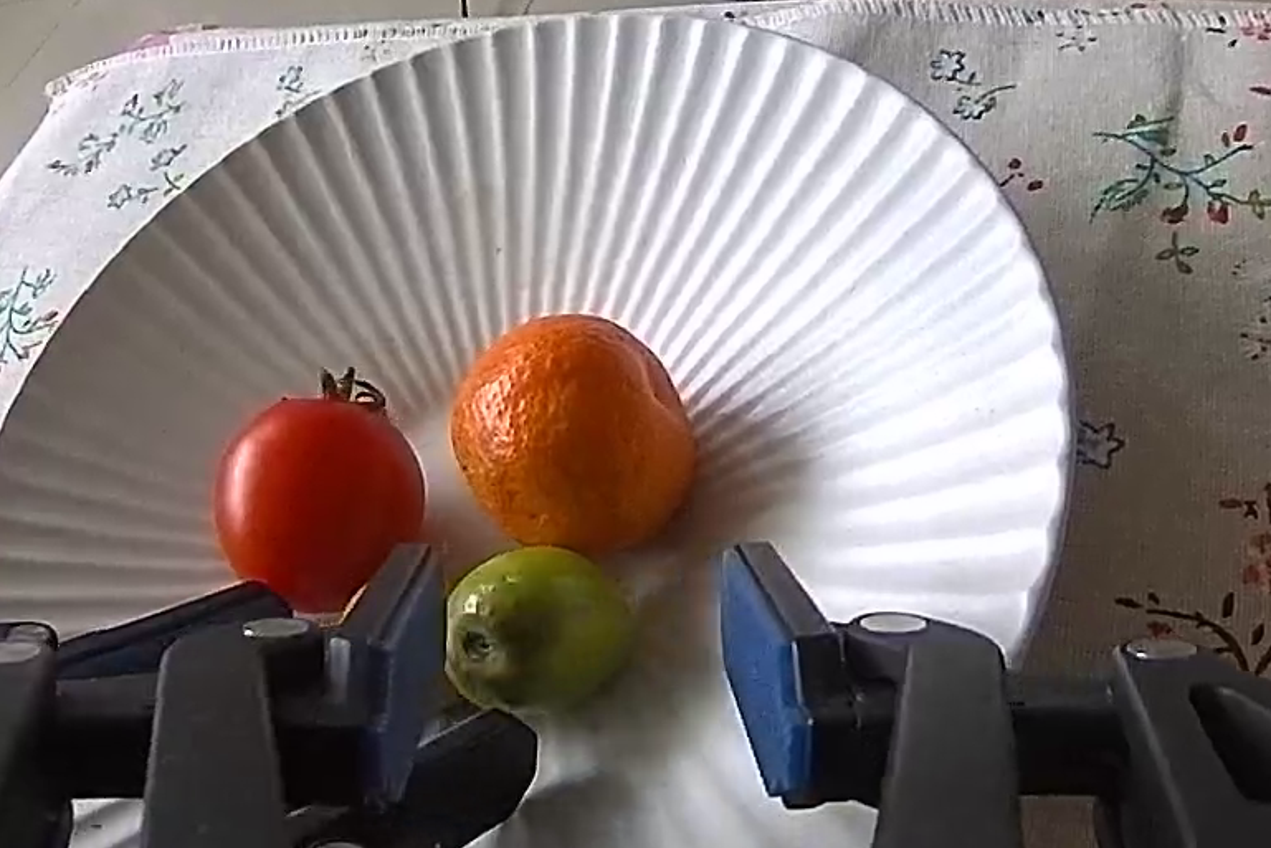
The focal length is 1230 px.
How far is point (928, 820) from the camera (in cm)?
6.7
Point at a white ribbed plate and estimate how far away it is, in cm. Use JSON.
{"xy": [840, 293], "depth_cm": 21.3}
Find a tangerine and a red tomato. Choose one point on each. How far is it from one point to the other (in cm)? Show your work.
Tangerine: at (574, 443), depth ≈ 19.6 cm
Red tomato: at (318, 488), depth ≈ 21.1 cm
Difference in the image plane ≈ 4.6 cm
Depth difference = 21.1 - 19.6 = 1.5 cm
Total distance = sqrt(difference in the image plane^2 + depth difference^2) = sqrt(4.6^2 + 1.5^2) = 4.8 cm
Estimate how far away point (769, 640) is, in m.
0.106
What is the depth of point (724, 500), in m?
0.210
